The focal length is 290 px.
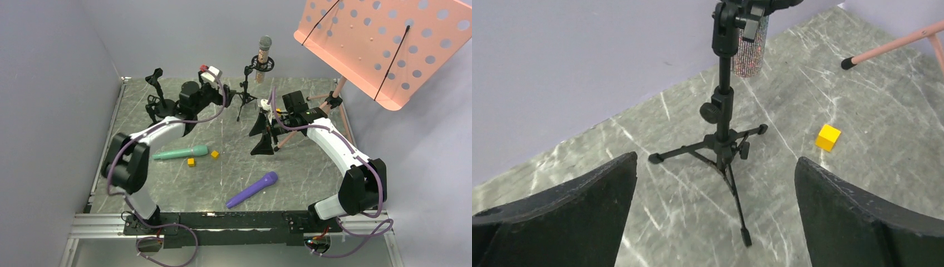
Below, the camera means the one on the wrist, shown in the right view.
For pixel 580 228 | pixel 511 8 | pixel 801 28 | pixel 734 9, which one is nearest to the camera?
pixel 580 228

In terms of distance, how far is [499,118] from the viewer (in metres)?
0.383

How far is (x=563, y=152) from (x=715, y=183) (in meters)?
0.227

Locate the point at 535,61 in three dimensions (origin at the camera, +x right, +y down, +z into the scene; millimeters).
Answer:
(-207, -88, 365)

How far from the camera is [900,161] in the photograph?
415 millimetres

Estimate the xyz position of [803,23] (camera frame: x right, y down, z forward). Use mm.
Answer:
(209, -239, 623)

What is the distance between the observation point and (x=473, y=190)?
41.2cm

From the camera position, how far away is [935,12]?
0.540m

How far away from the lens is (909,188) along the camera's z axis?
390mm

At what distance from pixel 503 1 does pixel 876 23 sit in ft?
2.290

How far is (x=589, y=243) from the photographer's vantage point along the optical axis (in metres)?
0.103

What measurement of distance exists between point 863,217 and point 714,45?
0.617 ft

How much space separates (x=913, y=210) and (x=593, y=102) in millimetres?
472

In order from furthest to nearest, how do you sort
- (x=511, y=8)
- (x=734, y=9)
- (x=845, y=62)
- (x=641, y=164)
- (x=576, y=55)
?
(x=845, y=62), (x=641, y=164), (x=576, y=55), (x=511, y=8), (x=734, y=9)

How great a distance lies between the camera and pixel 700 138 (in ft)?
1.476

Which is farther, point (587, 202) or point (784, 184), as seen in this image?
point (784, 184)

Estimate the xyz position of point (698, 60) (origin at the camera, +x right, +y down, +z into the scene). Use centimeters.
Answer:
(-1.6, -13.0, 52.1)

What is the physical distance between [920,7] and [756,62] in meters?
0.469

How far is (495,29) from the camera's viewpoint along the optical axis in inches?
12.64

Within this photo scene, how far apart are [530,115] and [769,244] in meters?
0.352

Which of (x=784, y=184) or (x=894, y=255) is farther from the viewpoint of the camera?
(x=784, y=184)

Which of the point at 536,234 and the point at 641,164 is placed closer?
the point at 536,234

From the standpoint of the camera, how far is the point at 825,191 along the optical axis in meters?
0.102
